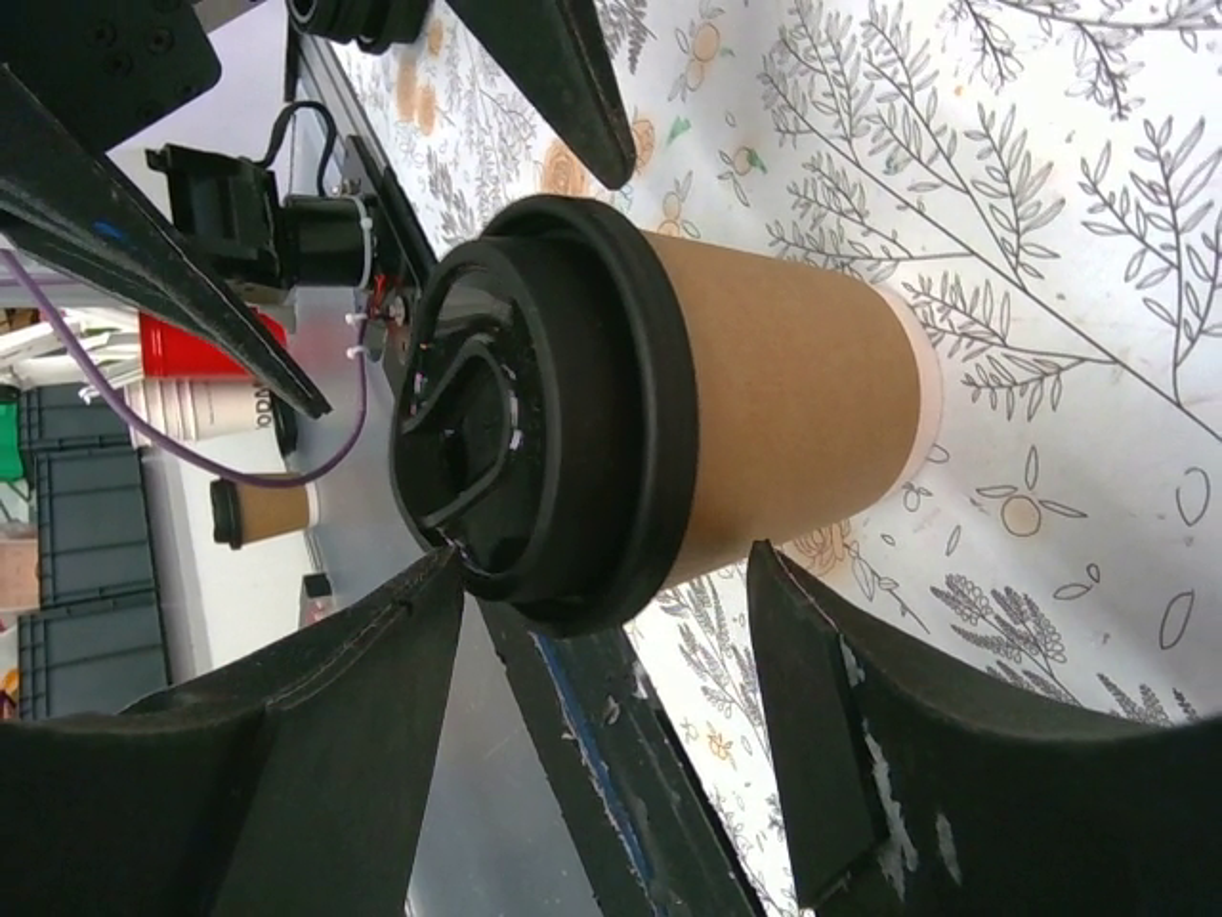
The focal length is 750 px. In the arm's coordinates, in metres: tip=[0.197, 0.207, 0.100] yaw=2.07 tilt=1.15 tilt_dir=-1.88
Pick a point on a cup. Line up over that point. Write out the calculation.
Cup: pixel (631, 405)
Spot straight below the gripper: (604, 563)
Error right in the picture ~ 0.020 m
Error up in the picture ~ 0.032 m
Picture right, in the arm's axes = (cos(yaw), sin(yaw)) = (cos(2.07), sin(2.07)) = (-0.479, 0.878)
Picture up, in the arm's axes = (-sin(yaw), cos(yaw)) = (-0.878, -0.479)
Move = error right * picture right + error up * picture up = 0.020 * (-0.479, 0.878) + 0.032 * (-0.878, -0.479) = (-0.038, 0.002) m
Goal = tip + move = (0.197, 0.207) + (-0.038, 0.002) = (0.159, 0.209) m
Length of the move = sqrt((-0.038)**2 + 0.002**2) = 0.038 m
Lined up before the move (within 0.02 m)? 0.038 >= 0.02, so no
